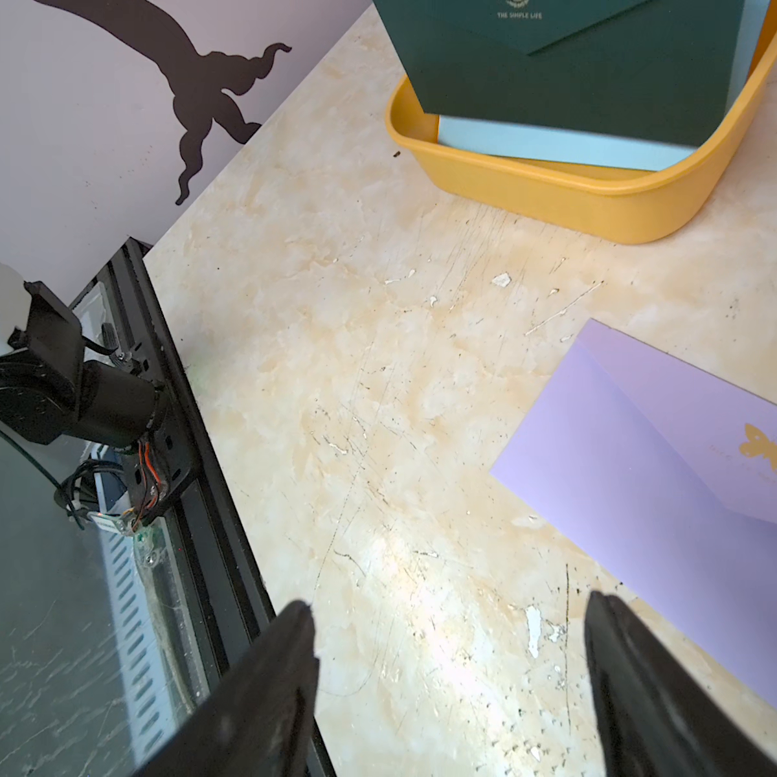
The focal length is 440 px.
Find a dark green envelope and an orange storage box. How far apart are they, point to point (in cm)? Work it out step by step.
Dark green envelope: at (593, 66), depth ≈ 25.0 cm
Orange storage box: at (628, 206), depth ≈ 23.8 cm
Gap across the image ≈ 8.0 cm
Depth gap = 25.0 − 23.8 = 1.2 cm
Straight-line distance = √(gap across the image² + depth gap²) = √(8.0² + 1.2²) = 8.1 cm
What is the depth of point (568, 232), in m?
0.306
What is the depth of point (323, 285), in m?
0.396
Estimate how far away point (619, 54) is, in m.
0.237
